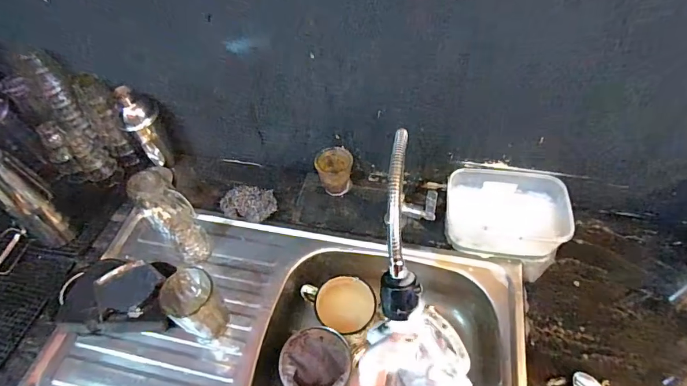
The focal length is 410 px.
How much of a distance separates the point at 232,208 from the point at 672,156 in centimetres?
76.9

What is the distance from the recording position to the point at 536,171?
0.730m

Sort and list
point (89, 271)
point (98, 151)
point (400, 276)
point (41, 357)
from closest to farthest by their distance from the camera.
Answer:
point (400, 276)
point (41, 357)
point (89, 271)
point (98, 151)

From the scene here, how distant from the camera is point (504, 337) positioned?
63.9cm

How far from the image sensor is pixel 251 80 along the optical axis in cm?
79.5

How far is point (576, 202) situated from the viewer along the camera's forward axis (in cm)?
75.2

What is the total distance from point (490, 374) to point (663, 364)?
249 millimetres

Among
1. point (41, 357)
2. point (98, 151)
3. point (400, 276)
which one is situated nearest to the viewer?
point (400, 276)

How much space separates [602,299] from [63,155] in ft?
3.423

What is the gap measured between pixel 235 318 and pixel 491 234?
1.508 feet

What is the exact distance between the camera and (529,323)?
0.650m

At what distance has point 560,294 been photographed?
678mm

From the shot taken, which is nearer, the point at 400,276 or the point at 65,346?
the point at 400,276

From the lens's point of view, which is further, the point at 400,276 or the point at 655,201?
the point at 655,201

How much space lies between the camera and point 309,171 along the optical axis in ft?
2.812

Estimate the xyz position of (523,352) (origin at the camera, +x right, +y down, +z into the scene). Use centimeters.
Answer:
(27.2, 24.3, 62.0)

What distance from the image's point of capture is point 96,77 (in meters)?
0.804

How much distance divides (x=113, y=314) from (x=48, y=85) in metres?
0.463

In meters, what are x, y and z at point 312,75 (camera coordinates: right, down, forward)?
(-0.057, -0.214, 0.748)

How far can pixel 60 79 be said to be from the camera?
2.609 ft

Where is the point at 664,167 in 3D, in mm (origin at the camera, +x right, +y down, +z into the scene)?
(536, -43, 682)

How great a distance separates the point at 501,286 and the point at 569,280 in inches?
4.65

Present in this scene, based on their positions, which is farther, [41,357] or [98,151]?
[98,151]
